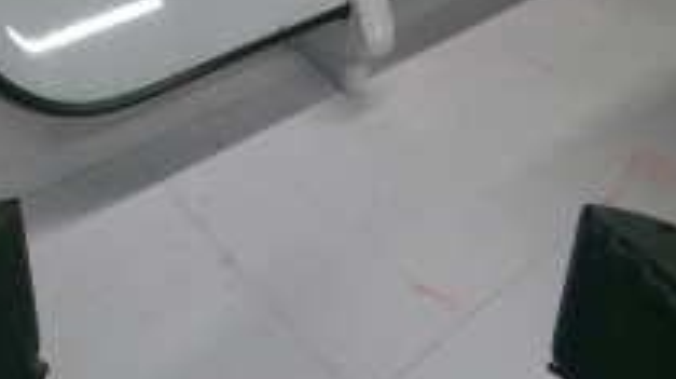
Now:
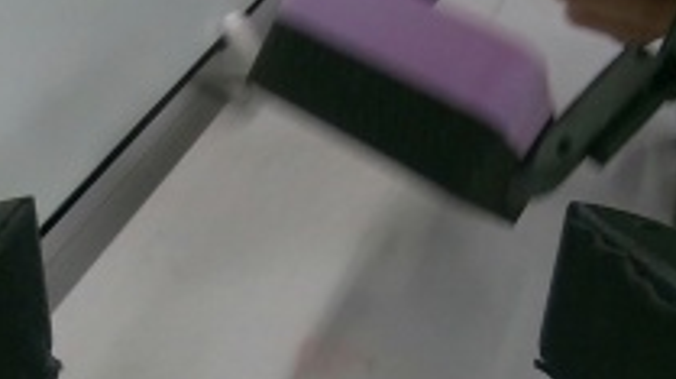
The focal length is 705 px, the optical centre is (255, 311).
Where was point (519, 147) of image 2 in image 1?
moved
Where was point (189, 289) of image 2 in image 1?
[542, 78]
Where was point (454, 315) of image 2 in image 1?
out of view
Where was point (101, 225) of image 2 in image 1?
[476, 8]
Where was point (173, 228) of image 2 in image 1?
[535, 32]
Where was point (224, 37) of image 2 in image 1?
out of view
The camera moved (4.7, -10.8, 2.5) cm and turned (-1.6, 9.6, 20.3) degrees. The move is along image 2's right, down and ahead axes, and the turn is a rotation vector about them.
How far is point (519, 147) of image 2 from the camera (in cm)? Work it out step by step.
Match in image 1: it moved, so can't triangulate
Depth by eye: about 14.8 cm
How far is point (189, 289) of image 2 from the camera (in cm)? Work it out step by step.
Match in image 1: (542, 78)
Lens distortion: small
Corrected for the turn = (542, 78) rotated by (1.6, -9.6, -20.3) degrees = (320, 4)
Shift in y = 4 - 289 = -285 px
Pixels from centre = 4 - 311 = -307 px
Depth = (focal length * move down - pixels from centre * move ahead) / shift = (705 * (-10.8) - (-307) * 2.5) / (-285) = (-7614 - (-767.5)) / (-285) = -6846.5 / (-285) = 24.0 cm
